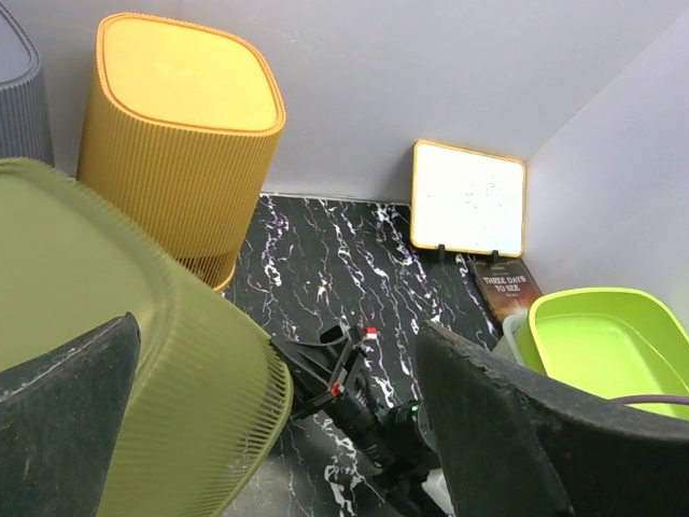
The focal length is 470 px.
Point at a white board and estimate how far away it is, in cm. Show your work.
Position in the image: (467, 183)
Opposite edges: (463, 252), (473, 152)
Size in pixels = √((473 − 463)² + (252 − 152)²) = 100 px
Physical size ≈ 21.0 cm
Depth = focal length × physical size / size in pixels = 470 × 21.0 / 100 = 98.7 cm
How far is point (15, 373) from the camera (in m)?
0.091
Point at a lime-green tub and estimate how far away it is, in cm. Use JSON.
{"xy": [603, 338], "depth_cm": 78.3}
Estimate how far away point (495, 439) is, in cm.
9.5
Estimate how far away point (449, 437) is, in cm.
11.8
